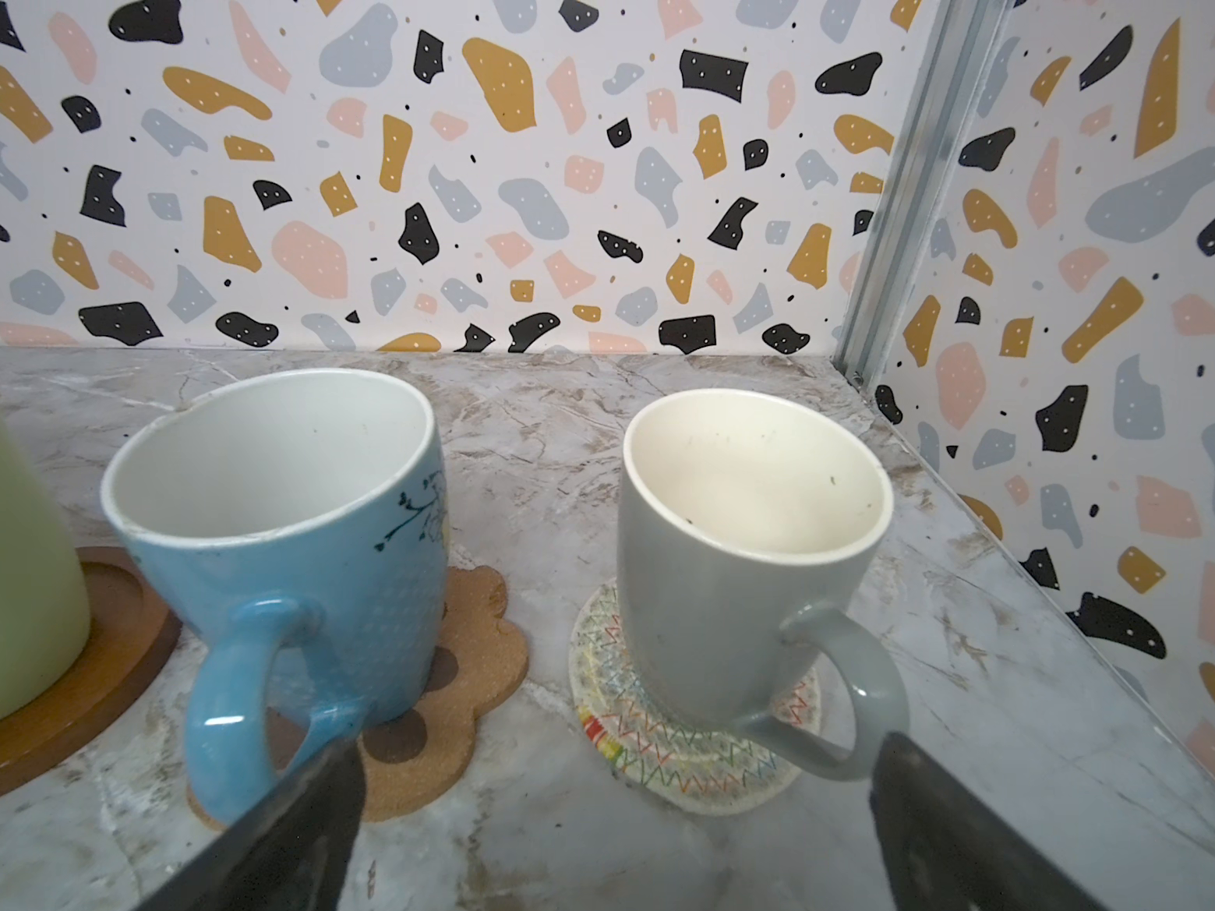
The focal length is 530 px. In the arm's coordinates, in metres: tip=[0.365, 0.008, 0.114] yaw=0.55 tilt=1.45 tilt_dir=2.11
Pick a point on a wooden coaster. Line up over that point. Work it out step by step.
Wooden coaster: pixel (419, 748)
Going straight down, the gripper lands: below the picture
Gap right in the picture ≈ -0.063 m
Gap up in the picture ≈ 0.055 m
Picture right, in the arm's axes = (cos(yaw), sin(yaw)) = (cos(0.55), sin(0.55)) = (0.853, 0.523)
Picture up, in the arm's axes = (-sin(yaw), cos(yaw)) = (-0.523, 0.853)
Move = gap right × picture right + gap up × picture up = -0.063 × (0.853, 0.523) + 0.055 × (-0.523, 0.853) = (-0.083, 0.014) m
Goal = tip + move = (0.365, 0.008) + (-0.083, 0.014) = (0.282, 0.022) m
Length of the move = √((-0.083)² + 0.014²) = 0.084 m
Lined up before moving (within 0.02 m)? 0.084 ≥ 0.02, so no
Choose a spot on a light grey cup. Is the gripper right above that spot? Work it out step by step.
Light grey cup: pixel (757, 498)
Going straight down, the gripper lands: below the picture
Gap right in the picture ≈ 0.060 m
Gap up in the picture ≈ 0.112 m
Picture right, in the arm's axes = (cos(yaw), sin(yaw)) = (cos(0.55), sin(0.55)) = (0.853, 0.523)
Picture up, in the arm's axes = (-sin(yaw), cos(yaw)) = (-0.523, 0.853)
Move = gap right × picture right + gap up × picture up = 0.060 × (0.853, 0.523) + 0.112 × (-0.523, 0.853) = (-0.007, 0.127) m
Goal = tip + move = (0.365, 0.008) + (-0.007, 0.127) = (0.358, 0.135) m
Length of the move = √((-0.007)² + 0.127²) = 0.127 m
Lined up (within 0.02 m)? 0.127 ≥ 0.02, so no
